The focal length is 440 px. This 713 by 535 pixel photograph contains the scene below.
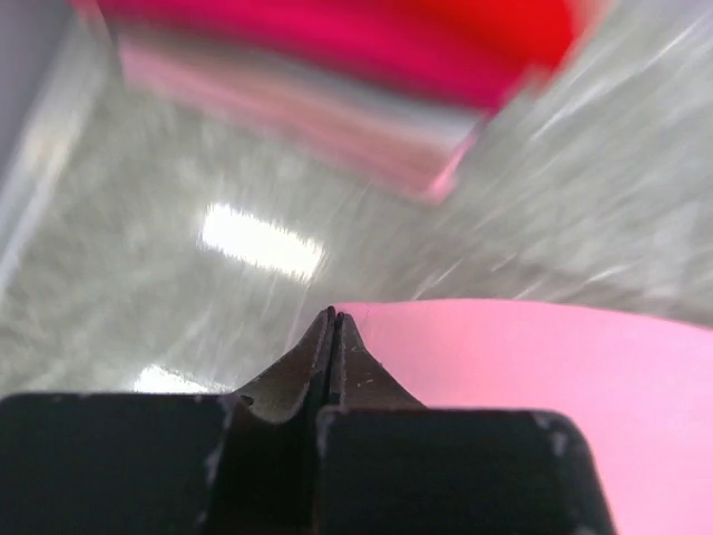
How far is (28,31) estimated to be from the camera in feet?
0.940

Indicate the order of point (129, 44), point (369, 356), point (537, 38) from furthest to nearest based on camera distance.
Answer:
point (129, 44) > point (537, 38) > point (369, 356)

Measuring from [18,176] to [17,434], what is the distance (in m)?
0.345

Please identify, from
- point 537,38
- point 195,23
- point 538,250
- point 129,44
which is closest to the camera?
point 537,38

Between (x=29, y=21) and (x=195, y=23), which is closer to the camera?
(x=195, y=23)

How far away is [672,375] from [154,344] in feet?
1.353

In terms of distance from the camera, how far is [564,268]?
0.353m

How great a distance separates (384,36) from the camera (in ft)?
0.728

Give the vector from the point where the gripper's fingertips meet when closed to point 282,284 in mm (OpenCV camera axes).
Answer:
(-47, -7, 168)

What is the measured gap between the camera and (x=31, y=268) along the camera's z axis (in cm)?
29.1

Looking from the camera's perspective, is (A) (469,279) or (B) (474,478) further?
(A) (469,279)

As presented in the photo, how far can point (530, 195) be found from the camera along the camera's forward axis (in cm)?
35.1

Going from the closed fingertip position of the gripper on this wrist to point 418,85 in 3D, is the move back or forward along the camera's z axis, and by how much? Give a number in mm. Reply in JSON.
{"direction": "forward", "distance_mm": 93}

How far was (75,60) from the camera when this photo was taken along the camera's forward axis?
1.000 ft

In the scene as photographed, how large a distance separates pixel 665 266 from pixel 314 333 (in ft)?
1.221

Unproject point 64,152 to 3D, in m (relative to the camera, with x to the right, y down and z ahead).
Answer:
(-0.201, -0.082, 0.298)

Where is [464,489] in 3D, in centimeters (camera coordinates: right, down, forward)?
(0.7, 1.5, 3.0)

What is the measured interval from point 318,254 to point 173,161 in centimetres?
12.2

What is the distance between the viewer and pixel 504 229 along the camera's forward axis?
34.6 cm

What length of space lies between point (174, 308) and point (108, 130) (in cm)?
13.2

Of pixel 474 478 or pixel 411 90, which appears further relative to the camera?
pixel 411 90

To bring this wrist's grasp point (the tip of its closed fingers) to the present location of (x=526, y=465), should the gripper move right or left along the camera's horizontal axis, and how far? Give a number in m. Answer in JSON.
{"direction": "right", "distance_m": 0.018}

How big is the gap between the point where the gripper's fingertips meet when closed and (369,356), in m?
0.047

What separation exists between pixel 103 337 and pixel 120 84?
0.177 m

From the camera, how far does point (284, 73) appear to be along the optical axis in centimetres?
26.6

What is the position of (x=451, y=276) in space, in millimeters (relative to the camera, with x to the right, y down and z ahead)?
(75, 5, 338)

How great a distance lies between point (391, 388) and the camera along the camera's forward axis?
0.275ft
